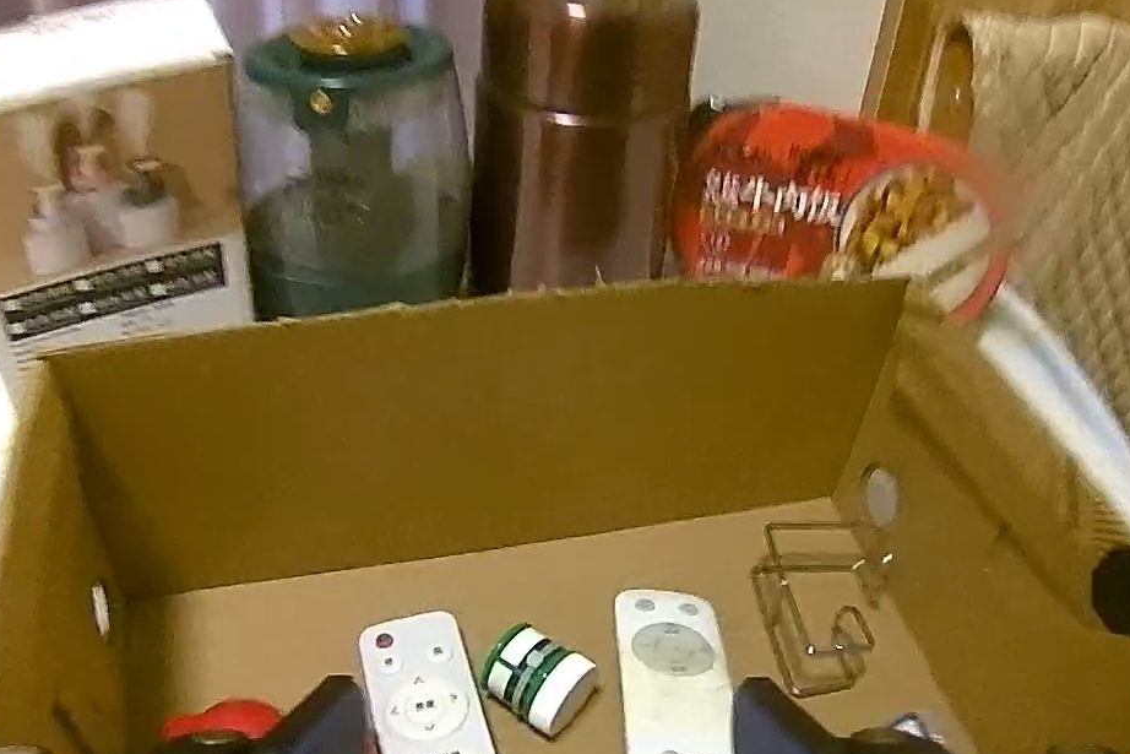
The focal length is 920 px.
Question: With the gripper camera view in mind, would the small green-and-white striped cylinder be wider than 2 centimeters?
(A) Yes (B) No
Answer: A

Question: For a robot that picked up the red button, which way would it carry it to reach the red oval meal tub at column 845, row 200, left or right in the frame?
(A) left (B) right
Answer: B

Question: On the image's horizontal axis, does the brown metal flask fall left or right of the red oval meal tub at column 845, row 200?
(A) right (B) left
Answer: B

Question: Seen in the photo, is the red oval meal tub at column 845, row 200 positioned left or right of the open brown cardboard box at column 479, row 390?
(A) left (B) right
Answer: B

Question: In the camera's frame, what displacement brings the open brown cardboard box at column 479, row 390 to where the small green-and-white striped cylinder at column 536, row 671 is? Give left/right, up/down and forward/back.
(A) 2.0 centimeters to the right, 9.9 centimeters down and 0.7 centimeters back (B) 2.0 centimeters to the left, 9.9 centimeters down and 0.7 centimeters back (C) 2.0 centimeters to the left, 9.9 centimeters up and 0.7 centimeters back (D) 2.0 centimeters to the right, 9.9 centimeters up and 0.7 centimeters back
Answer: A

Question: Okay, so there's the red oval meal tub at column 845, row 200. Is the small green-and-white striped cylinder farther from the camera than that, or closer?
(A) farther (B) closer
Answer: B

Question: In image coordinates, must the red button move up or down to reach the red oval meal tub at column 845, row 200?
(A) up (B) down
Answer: A

